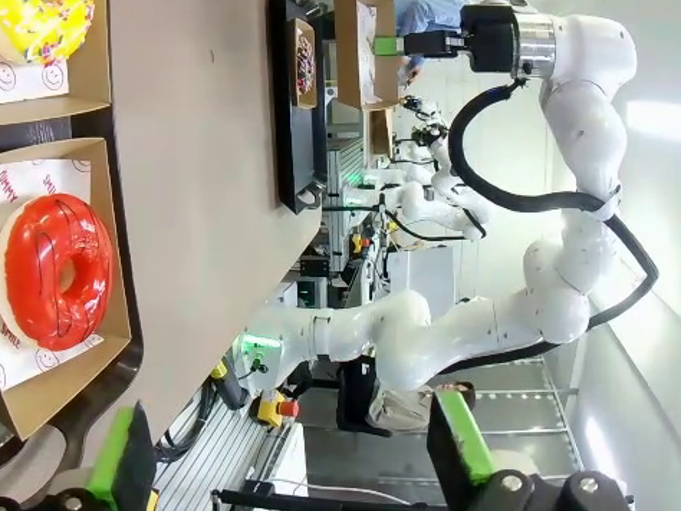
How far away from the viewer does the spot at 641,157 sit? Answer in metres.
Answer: around 3.135 metres
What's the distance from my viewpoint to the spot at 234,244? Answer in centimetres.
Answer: around 65.8 centimetres
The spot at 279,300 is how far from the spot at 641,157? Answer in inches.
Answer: around 103.0 inches
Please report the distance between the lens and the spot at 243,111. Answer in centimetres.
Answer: around 68.1 centimetres
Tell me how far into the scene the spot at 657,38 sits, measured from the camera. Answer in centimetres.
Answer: around 273.2 centimetres
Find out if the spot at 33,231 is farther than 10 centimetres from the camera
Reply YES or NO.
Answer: YES
